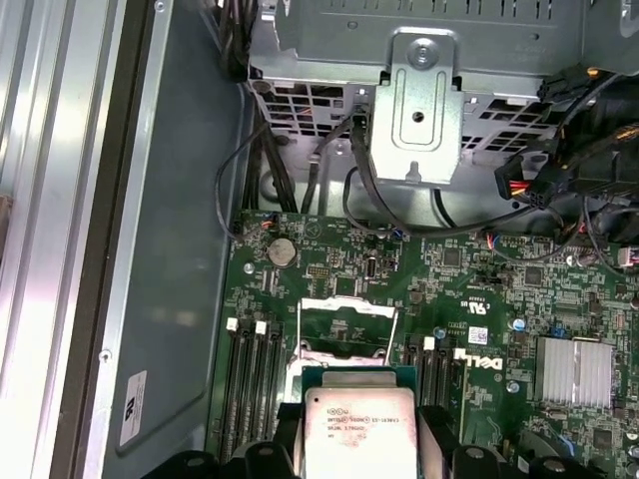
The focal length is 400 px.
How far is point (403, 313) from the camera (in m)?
0.284
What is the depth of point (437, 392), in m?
0.273
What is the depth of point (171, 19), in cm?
15.6
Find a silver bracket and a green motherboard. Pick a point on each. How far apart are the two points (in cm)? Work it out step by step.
Silver bracket: at (417, 119), depth ~ 21.7 cm
Green motherboard: at (457, 298), depth ~ 28.2 cm
Difference across the image ~ 11.7 cm
Depth difference = 28.2 - 21.7 = 6.5 cm
Total distance = sqrt(difference across the image**2 + depth difference**2) = sqrt(11.7**2 + 6.5**2) = 13.4 cm
